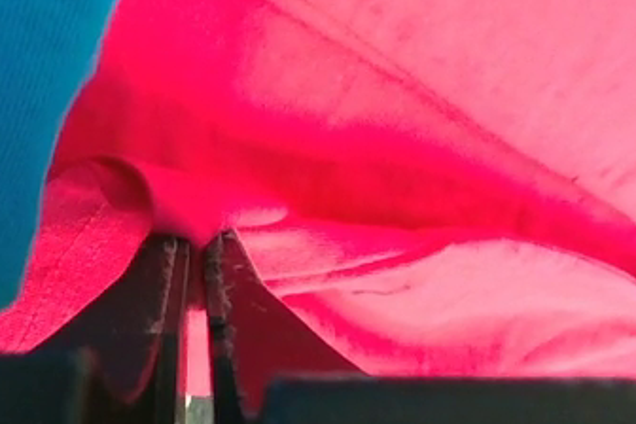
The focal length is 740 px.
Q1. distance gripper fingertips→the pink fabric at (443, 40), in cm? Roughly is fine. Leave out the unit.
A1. 10

